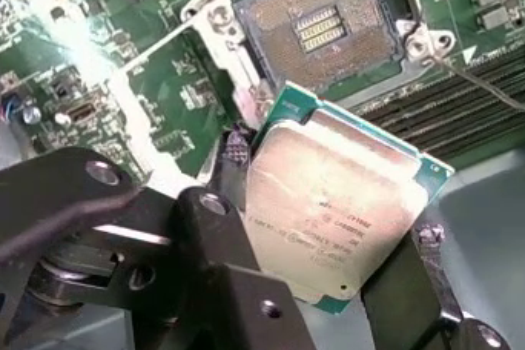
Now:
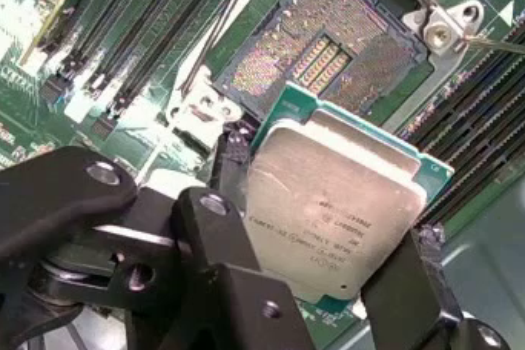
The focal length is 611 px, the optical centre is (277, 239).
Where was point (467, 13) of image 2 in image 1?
[442, 40]
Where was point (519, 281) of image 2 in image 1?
hidden
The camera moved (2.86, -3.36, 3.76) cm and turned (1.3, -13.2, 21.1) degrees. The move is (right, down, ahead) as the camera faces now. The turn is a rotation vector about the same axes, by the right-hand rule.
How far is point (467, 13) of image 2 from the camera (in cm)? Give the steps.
In image 1: (442, 40)
Lens distortion: small
Corrected for the turn = (442, 40) rotated by (-1.3, 13.2, -21.1) degrees = (510, -36)
Disparity in y = -36 − 13 = -49 px
Pixels from centre = -36 − 239 = -275 px
Depth = (focal length × move down − pixels from centre × move ahead) ÷ disparity = (611 × (-3.36) − (-275) × 3.76) ÷ (-49) = (-2052.96 − (-1034)) ÷ (-49) = -1018.96 ÷ (-49) = 20.8 cm
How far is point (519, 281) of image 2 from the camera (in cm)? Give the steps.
In image 1: hidden, so can't triangulate
Depth by eye ≈ 21.1 cm
